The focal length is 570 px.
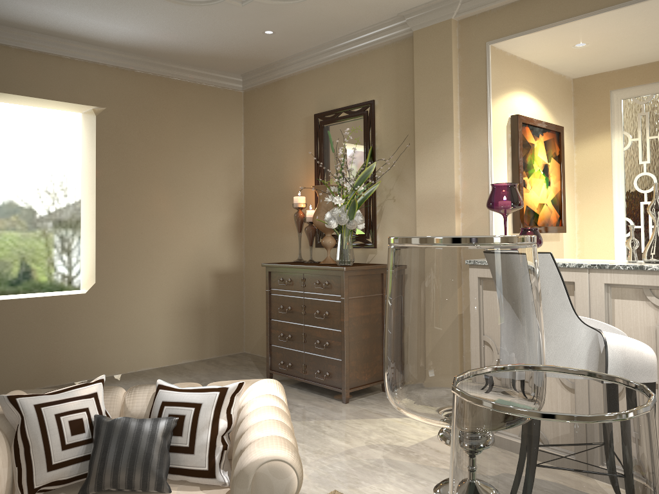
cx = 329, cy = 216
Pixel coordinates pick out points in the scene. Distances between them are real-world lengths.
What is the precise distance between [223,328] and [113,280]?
104 cm

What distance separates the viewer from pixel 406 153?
3638mm

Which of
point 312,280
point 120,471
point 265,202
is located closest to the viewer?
point 120,471

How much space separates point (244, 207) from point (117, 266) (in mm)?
1207

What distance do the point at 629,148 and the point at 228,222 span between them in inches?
121

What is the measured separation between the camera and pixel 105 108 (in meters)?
4.15

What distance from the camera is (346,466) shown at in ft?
8.07

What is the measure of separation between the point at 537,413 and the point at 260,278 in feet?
14.0

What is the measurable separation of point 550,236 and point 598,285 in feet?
4.52

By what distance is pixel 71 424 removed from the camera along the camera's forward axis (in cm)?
146

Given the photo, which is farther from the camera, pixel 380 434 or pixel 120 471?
pixel 380 434

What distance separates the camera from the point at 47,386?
3818mm

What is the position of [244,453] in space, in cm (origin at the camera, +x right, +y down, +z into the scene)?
(-18, 51, 124)

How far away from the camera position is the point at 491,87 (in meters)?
3.21

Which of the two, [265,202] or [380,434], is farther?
[265,202]

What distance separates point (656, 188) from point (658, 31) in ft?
3.96

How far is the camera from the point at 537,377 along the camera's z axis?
785mm

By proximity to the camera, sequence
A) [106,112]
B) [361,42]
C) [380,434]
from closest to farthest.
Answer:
[380,434]
[361,42]
[106,112]

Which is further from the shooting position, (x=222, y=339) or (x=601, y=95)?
(x=222, y=339)

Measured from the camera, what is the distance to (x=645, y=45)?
3.26 m

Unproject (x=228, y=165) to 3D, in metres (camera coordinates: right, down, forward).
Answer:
(-0.86, -0.43, 4.85)

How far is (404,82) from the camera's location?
12.0 feet

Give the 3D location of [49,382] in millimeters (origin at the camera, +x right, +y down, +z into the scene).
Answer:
(-1881, 1114, 3825)
